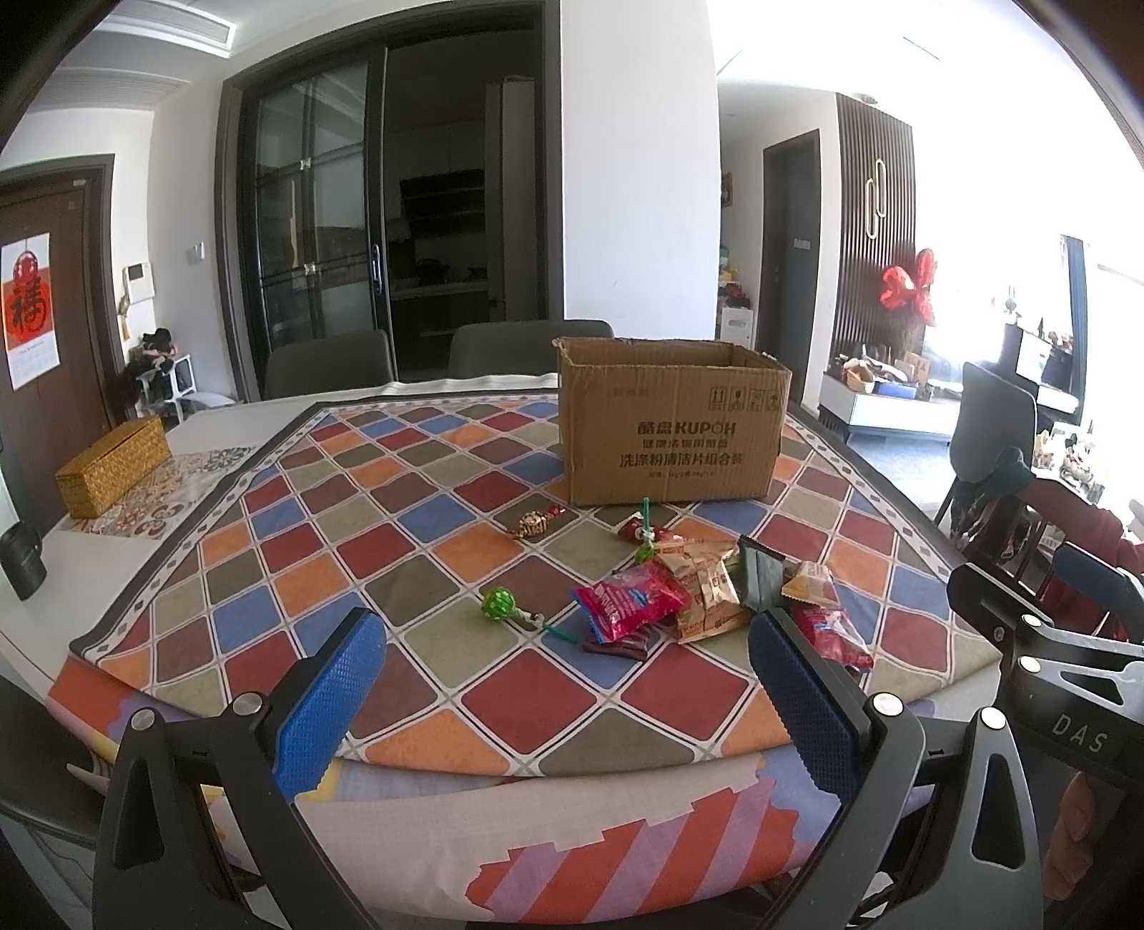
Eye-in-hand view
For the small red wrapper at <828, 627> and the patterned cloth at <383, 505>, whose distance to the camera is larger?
The patterned cloth is further away.

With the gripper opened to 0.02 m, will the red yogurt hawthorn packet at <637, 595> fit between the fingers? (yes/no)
no

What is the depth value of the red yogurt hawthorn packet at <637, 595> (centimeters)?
It's 29.9 cm away.

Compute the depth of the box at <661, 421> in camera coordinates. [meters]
Its depth is about 0.414 m.

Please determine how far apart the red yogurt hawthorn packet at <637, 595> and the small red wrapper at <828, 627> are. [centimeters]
Just about 15.3 cm.

